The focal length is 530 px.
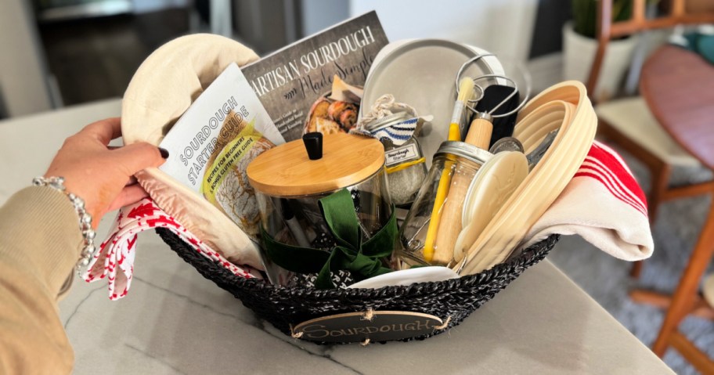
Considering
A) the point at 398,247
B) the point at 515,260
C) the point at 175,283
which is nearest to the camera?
the point at 515,260

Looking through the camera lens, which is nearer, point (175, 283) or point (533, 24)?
point (175, 283)

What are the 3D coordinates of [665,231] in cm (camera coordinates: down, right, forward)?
(14, 100, 172)

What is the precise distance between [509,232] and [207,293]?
1.21 feet

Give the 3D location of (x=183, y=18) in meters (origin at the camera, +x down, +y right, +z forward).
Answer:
(-1.08, -1.11, 3.38)

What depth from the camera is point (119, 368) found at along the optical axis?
551mm

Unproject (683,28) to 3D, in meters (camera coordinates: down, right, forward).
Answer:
(-0.73, 1.49, 2.43)

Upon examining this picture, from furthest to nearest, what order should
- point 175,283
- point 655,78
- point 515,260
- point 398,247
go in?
1. point 655,78
2. point 175,283
3. point 398,247
4. point 515,260

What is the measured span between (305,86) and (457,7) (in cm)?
169

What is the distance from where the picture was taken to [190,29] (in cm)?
323

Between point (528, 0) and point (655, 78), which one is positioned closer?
point (655, 78)

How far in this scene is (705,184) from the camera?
1.54 meters

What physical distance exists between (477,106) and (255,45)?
7.76 ft

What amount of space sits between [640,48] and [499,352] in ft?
6.83

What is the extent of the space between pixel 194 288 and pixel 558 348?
16.6 inches

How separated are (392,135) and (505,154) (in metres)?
0.14

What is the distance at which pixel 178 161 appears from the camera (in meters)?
0.52

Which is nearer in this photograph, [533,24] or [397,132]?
[397,132]

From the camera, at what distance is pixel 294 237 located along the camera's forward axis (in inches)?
22.2

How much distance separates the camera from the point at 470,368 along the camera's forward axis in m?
0.53

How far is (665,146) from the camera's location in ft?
4.58

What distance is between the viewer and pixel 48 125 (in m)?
0.94

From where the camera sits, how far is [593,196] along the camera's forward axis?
469mm
